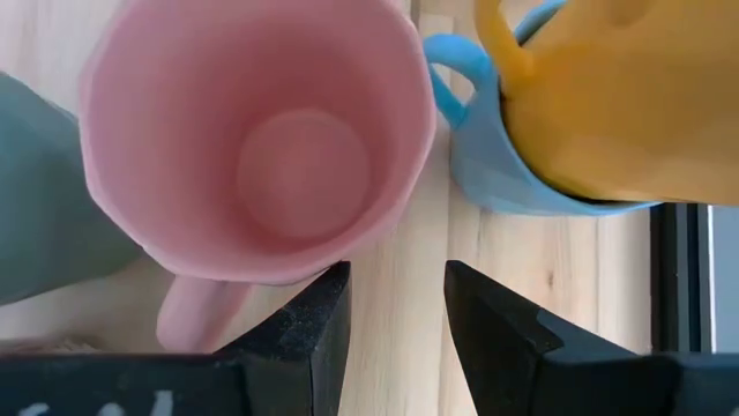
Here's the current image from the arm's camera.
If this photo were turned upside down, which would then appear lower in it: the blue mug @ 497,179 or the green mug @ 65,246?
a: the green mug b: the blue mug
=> b
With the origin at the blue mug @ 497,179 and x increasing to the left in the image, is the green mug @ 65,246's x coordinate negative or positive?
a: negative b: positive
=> b
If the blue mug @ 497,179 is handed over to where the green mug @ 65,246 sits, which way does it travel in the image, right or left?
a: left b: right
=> a
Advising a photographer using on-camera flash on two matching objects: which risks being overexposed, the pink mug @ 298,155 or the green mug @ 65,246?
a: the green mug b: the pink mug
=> a
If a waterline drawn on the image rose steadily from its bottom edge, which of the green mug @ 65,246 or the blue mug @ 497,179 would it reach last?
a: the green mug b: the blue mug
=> b
